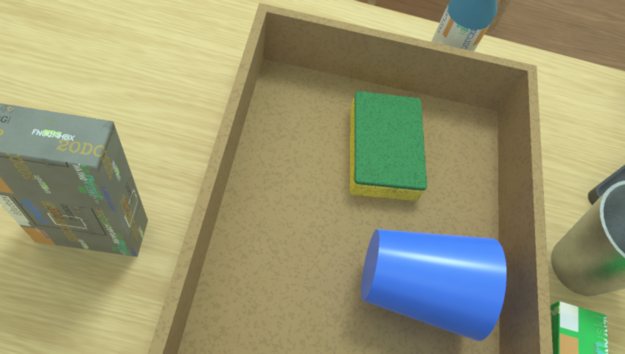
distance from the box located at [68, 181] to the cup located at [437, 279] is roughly 0.283m
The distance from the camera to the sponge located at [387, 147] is 0.531m.
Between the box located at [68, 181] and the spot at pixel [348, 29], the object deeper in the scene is the spot at pixel [348, 29].
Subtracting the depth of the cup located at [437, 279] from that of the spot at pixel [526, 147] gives 0.095m.
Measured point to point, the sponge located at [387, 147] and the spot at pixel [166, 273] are 0.245m apart.
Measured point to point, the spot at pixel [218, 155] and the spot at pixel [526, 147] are 0.297m apart.
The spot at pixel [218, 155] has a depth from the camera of 0.452m.
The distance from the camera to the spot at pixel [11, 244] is 0.467m.
